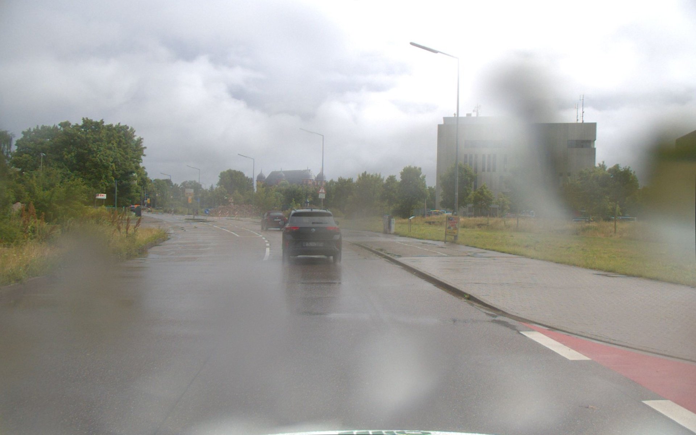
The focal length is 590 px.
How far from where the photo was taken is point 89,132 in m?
60.6

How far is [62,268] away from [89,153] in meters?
50.4

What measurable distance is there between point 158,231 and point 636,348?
1087 inches

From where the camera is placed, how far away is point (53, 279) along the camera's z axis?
12866 mm

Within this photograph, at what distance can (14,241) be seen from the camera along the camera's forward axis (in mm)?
16293

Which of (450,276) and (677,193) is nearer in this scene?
(450,276)

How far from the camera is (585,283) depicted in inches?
462

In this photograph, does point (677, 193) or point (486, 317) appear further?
point (677, 193)

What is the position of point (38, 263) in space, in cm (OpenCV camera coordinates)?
(-683, 103, 1272)

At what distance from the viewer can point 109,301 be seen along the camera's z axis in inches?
666

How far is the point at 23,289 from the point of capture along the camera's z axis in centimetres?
1142

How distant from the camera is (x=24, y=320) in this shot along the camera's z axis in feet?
37.9

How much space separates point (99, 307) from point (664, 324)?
14.1 metres

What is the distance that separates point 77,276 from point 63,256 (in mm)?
554

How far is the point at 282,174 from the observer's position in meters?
55.8

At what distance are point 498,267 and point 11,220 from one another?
16174 mm

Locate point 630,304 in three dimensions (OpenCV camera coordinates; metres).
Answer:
(4.47, 1.39, 9.43)

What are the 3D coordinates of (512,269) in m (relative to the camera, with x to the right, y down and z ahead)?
(3.92, 1.31, 14.48)

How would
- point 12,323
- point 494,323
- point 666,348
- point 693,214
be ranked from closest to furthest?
point 666,348 < point 494,323 < point 12,323 < point 693,214

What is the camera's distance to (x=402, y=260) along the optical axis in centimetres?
1753

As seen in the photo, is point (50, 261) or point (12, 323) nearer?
point (12, 323)

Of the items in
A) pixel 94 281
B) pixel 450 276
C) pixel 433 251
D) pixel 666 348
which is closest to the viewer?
pixel 666 348

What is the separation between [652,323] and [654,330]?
2.08 feet
